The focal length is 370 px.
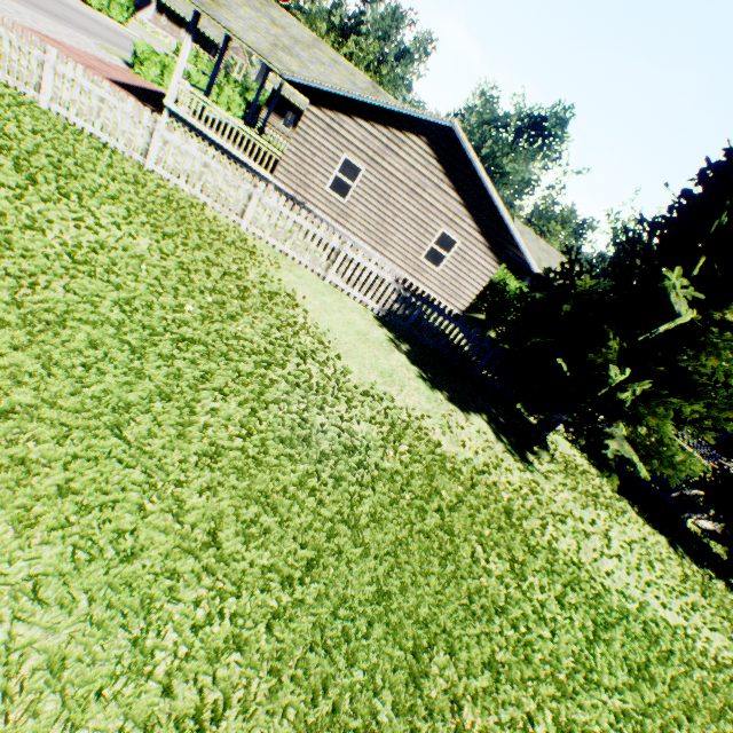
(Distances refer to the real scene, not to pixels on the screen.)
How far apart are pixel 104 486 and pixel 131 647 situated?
109cm

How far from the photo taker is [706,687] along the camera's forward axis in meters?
5.49

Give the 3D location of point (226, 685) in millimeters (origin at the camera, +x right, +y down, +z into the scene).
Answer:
(-890, 2023, 2324)

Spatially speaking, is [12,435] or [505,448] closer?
[12,435]

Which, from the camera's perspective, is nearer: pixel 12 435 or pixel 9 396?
pixel 12 435

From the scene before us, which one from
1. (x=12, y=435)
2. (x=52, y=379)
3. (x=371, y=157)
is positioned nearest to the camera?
(x=12, y=435)

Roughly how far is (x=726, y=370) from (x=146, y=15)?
78170 mm

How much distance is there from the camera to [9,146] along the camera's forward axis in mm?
5977

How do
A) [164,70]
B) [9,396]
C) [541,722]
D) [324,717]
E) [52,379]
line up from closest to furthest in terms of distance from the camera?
[324,717] → [9,396] → [52,379] → [541,722] → [164,70]

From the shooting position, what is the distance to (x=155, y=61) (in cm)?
2359

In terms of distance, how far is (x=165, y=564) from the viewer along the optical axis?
265cm

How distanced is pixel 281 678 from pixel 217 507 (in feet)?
4.37

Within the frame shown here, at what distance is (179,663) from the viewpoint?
232 cm

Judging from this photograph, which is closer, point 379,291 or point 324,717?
point 324,717

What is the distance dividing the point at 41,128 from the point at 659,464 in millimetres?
14162

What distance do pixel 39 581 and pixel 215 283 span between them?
491 cm

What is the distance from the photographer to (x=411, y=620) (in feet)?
11.3

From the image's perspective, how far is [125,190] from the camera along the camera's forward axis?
22.6ft

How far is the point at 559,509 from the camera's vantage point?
7336 millimetres

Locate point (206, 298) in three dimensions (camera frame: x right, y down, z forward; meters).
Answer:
(-2.47, -1.05, 5.67)

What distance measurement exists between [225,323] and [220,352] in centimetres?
73

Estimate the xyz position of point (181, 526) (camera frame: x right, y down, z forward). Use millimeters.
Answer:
(-1460, 1261, 2893)

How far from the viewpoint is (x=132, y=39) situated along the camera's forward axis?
36.1 m
